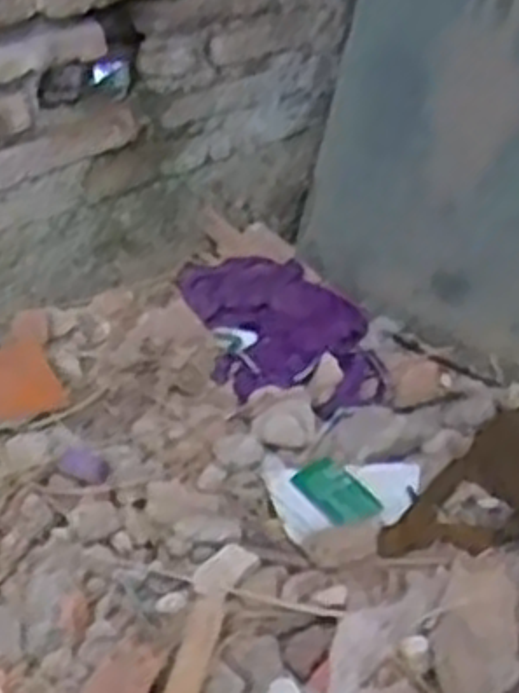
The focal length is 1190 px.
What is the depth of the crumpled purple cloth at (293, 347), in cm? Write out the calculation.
Endpoints: (181, 271), (380, 397)
Actual size ≈ 29.7 cm
Apparent size = √((380 − 181)² + (397 − 271)²) = 236 px
Depth = focal length × actual size ÷ apparent size = 1190 × 29.7 ÷ 236 = 149.8 cm
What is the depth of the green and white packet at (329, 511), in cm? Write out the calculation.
Endpoints: (272, 506), (419, 487)
Actual size ≈ 15.4 cm
Apparent size = √((419 − 272)² + (506 − 487)²) = 148 px
Depth = focal length × actual size ÷ apparent size = 1190 × 15.4 ÷ 148 = 123.8 cm
